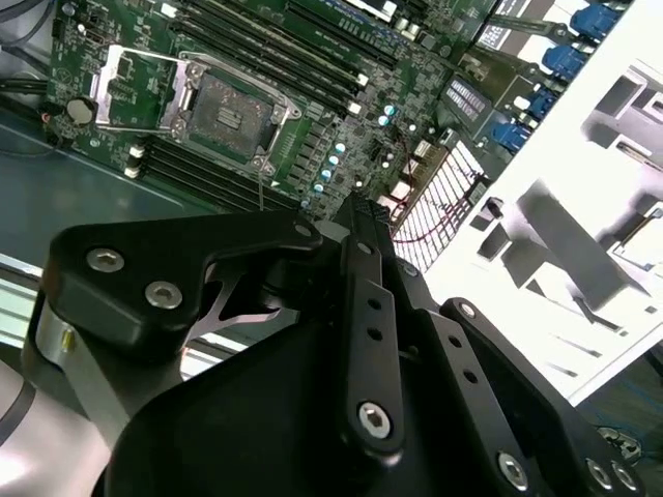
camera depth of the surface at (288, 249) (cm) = 10.4
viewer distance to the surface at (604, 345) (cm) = 48.4
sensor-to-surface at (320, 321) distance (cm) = 9.0
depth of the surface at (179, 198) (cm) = 37.7
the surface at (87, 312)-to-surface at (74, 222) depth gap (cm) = 23.1
